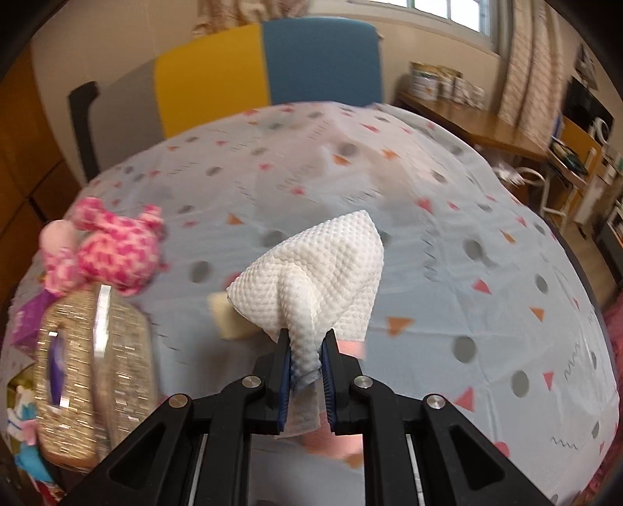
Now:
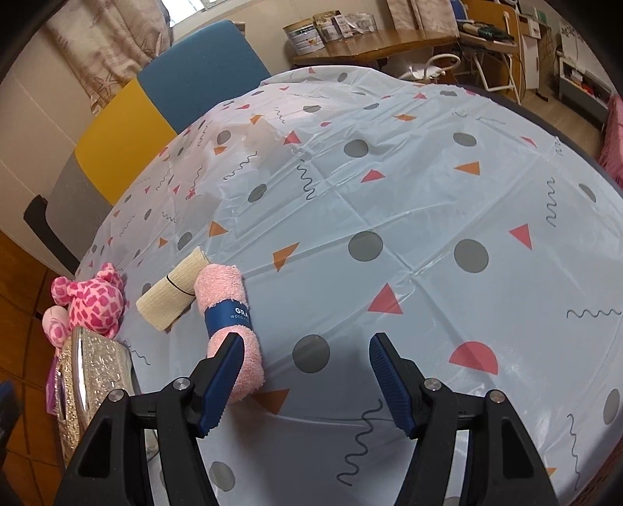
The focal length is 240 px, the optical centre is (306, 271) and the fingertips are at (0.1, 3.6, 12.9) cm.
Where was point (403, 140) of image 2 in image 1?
[506, 262]
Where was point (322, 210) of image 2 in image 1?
[438, 296]
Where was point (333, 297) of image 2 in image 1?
[434, 383]
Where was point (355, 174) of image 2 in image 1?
[468, 275]
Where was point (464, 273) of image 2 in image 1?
[513, 395]
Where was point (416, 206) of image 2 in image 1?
[502, 331]
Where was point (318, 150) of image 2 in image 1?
[445, 232]
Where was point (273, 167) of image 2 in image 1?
[397, 220]
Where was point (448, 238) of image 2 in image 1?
[514, 367]
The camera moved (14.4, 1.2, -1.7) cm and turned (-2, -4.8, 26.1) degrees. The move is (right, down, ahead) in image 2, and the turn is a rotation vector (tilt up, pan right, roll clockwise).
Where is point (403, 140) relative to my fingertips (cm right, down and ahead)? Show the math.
Match in image 1: (506, 262)
Lens distortion: too large to triangulate
Depth by eye ≈ 23.8 cm
Right of the camera ≈ 11.6 cm
Down from the camera ≈ -15.8 cm
Offset = (right, down, depth) − fingertips = (11.6, -15.8, 23.8) − (0.1, 3.6, 12.9) = (11.5, -19.4, 10.9) cm
Between the fingers? no
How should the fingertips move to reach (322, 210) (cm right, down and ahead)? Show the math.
Match in image 1: (438, 296)
Lens distortion: too large to triangulate
Depth by eye ≈ 23.7 cm
Right of the camera ≈ 1.6 cm
Down from the camera ≈ -6.2 cm
Offset = (right, down, depth) − fingertips = (1.6, -6.2, 23.7) − (0.1, 3.6, 12.9) = (1.5, -9.8, 10.8) cm
Between the fingers? no
